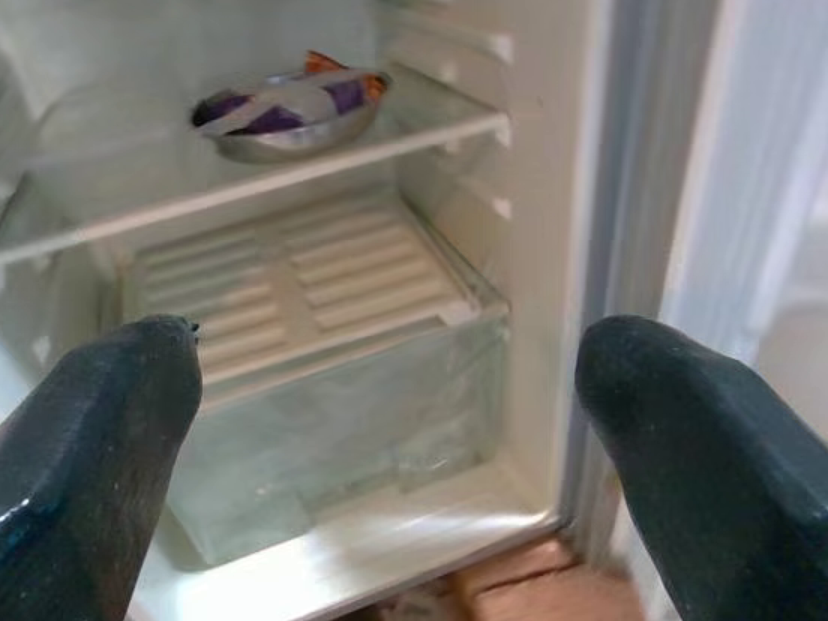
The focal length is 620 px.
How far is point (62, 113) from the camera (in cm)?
55.5
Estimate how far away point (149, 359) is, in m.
0.08
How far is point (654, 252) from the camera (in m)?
0.38
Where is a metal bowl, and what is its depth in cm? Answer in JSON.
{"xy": [288, 146], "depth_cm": 43.7}
